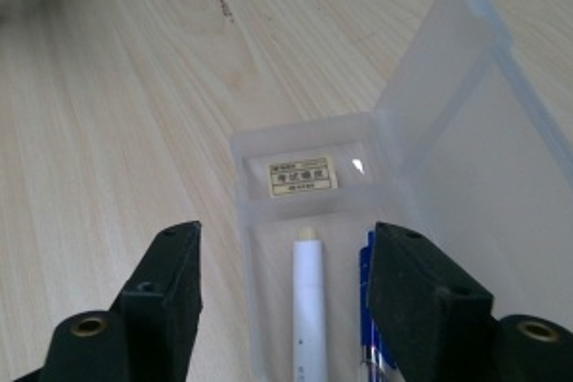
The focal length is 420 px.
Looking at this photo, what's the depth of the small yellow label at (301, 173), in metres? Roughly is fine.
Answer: 0.22 metres
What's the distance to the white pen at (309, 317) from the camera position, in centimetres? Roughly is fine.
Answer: 17 centimetres
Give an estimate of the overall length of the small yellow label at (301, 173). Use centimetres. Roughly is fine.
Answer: 3 centimetres
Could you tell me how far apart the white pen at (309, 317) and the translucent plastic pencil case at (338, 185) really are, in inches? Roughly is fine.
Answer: 3 inches
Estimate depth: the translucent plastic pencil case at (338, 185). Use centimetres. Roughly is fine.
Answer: 21 centimetres
